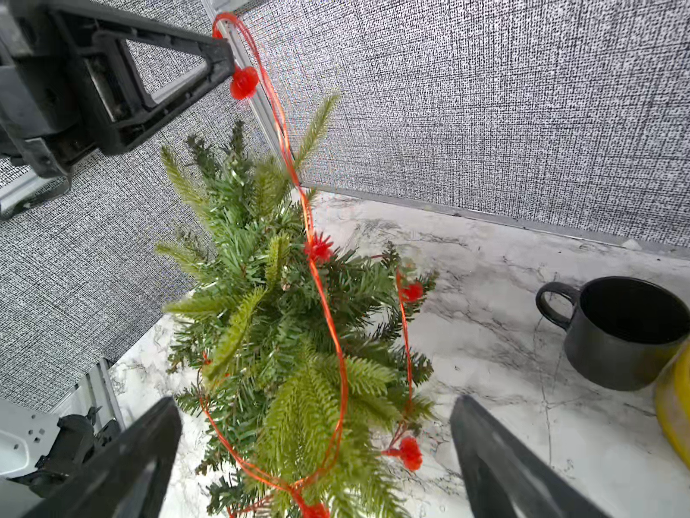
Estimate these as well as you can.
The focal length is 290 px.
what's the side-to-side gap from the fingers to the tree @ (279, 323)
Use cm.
2.8 centimeters to the left.
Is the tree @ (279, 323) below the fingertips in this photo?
No.
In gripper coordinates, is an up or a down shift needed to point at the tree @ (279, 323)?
Down.
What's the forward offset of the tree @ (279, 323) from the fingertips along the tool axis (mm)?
104 millimeters.
